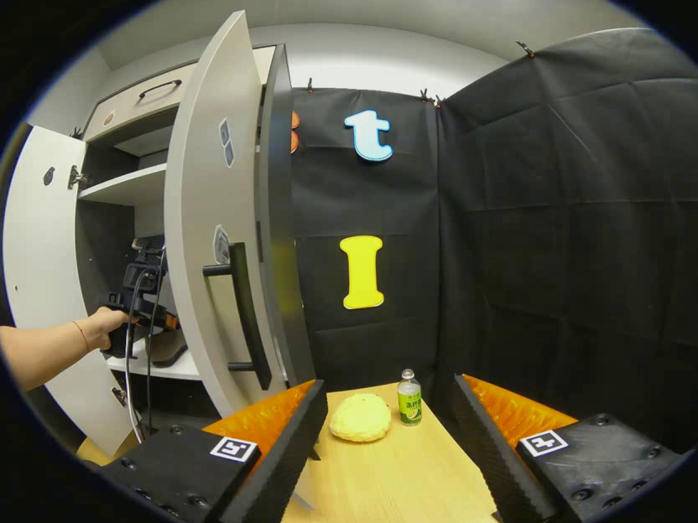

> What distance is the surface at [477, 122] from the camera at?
Looks like 79.4 centimetres.
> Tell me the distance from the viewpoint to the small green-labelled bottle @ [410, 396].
Somewhere near 60.4 centimetres.
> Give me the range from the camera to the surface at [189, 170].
Depth: 17.1 centimetres.
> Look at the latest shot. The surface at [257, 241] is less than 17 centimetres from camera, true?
no
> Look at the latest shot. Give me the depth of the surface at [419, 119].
About 106.1 centimetres.
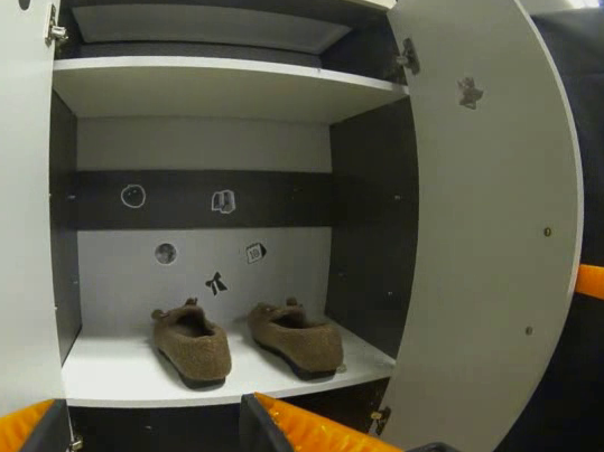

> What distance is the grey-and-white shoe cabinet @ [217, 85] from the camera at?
It's 46.1 centimetres away.
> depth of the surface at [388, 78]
Around 53.0 centimetres.
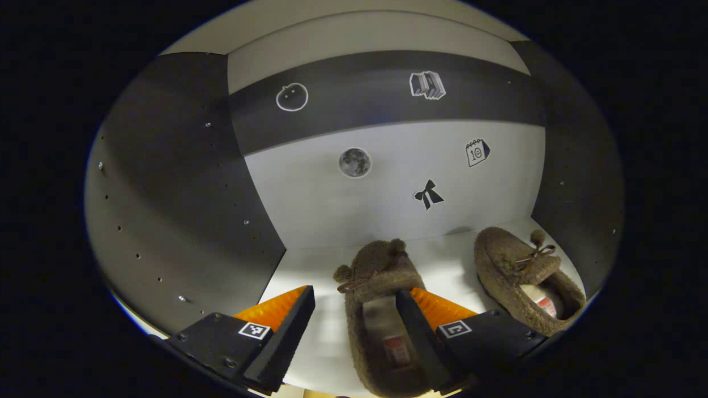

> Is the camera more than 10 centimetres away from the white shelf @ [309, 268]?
yes
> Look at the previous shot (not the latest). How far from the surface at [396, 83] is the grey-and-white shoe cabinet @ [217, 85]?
Somewhere around 27.7 centimetres.
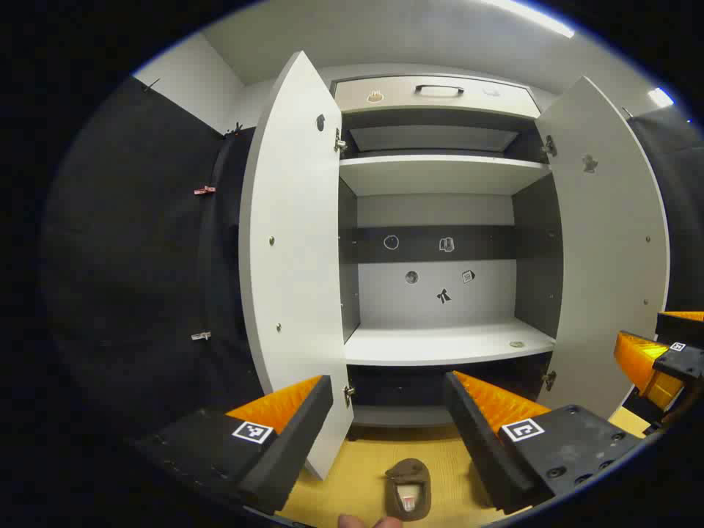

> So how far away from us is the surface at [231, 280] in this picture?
Looks like 94.9 centimetres.
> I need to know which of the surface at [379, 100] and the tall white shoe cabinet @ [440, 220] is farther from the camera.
I think the tall white shoe cabinet @ [440, 220].
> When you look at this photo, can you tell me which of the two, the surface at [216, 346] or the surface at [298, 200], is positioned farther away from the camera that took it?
It's the surface at [216, 346].
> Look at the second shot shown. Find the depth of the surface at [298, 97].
54.1 centimetres, roughly.
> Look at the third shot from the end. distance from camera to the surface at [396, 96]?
It's about 51.8 centimetres away.
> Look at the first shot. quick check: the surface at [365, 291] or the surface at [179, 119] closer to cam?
The surface at [179, 119], I think.
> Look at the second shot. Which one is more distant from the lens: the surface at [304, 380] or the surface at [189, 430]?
Farther: the surface at [189, 430]
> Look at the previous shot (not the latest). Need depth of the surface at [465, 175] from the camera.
Its depth is about 21.7 centimetres.
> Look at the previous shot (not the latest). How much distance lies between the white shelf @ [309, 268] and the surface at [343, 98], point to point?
I get 27.8 centimetres.
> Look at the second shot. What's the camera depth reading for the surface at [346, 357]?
Approximately 53.3 centimetres.
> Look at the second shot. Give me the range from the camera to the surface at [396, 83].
51.2 centimetres, roughly.
